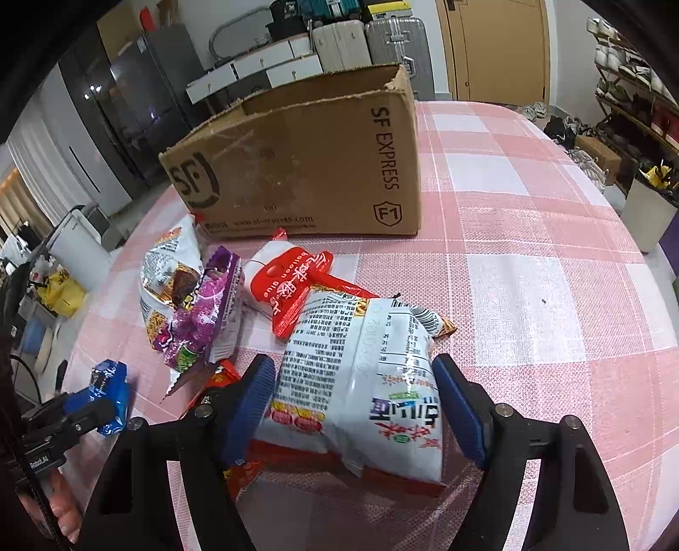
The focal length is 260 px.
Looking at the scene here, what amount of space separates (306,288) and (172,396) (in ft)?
0.472

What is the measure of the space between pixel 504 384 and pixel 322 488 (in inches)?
4.53

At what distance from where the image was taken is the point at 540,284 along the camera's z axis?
14.9 cm

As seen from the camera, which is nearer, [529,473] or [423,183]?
[529,473]

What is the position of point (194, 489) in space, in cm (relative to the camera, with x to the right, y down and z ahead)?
(-3.8, 4.8, 4.1)

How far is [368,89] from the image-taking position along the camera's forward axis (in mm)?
228

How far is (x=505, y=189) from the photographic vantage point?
8.29 inches

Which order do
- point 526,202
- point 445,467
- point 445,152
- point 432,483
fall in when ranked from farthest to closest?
1. point 445,152
2. point 526,202
3. point 445,467
4. point 432,483

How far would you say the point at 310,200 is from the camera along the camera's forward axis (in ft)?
0.601

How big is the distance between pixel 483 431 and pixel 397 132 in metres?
0.148

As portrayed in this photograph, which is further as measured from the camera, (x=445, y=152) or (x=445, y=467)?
(x=445, y=152)

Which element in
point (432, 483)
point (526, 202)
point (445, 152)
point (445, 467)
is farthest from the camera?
point (445, 152)

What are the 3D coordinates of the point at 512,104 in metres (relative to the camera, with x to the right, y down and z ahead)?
(1.572, -1.824, 1.647)

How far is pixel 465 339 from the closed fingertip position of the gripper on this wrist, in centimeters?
7.0

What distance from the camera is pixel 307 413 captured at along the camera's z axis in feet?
0.306

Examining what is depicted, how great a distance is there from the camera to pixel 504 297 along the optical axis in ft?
0.498

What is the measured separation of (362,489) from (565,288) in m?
0.186

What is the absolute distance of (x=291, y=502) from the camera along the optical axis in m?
0.108

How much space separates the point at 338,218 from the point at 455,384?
14.7 centimetres

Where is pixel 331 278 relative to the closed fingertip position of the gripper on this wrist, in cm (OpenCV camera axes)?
(-1.1, -4.5, 1.8)

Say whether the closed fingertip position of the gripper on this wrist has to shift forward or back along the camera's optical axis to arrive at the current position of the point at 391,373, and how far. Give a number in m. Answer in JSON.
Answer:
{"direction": "back", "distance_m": 0.032}

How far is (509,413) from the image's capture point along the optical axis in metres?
0.066

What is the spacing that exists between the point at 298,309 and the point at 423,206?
143 millimetres

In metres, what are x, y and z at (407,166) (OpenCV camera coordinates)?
(0.036, -0.078, 0.146)

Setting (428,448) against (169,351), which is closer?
(428,448)

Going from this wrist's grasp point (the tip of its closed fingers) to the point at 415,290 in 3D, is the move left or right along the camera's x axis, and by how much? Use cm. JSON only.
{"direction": "right", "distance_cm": 4.3}

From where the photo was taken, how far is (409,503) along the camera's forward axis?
98 millimetres
